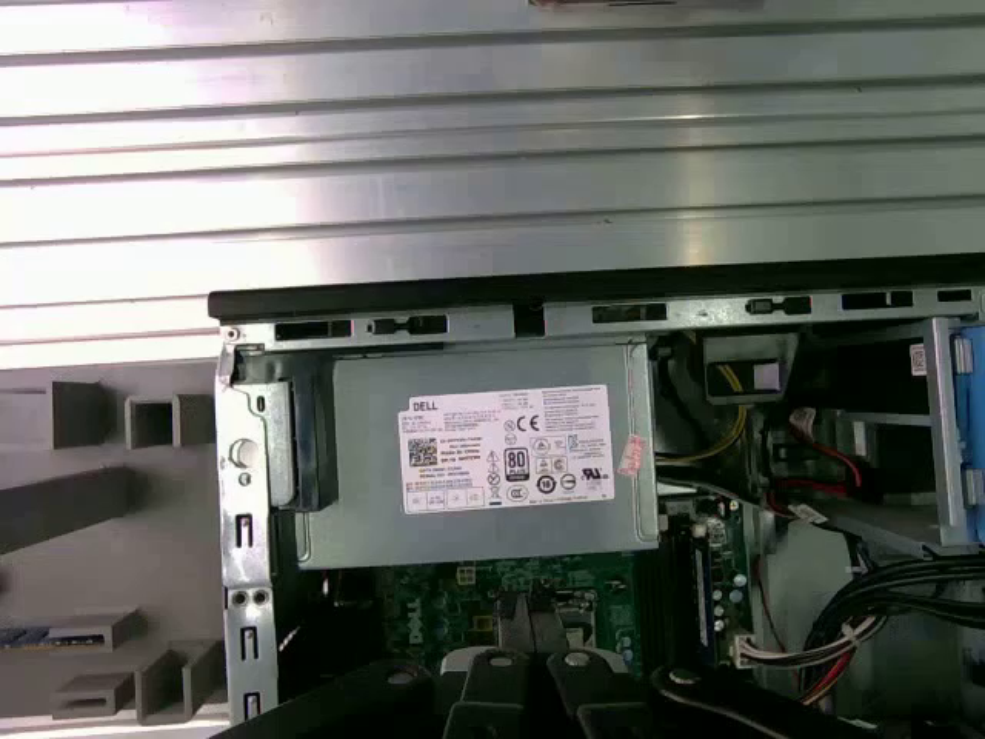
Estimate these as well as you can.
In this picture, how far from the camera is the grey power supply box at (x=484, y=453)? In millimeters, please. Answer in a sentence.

The grey power supply box at (x=484, y=453) appears at a camera distance of 226 mm.

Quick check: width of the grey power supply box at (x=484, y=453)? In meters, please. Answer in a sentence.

In reality, the grey power supply box at (x=484, y=453) is 0.077 m wide.

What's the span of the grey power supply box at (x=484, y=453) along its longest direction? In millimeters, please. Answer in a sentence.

The longest side of the grey power supply box at (x=484, y=453) is approximately 117 mm.

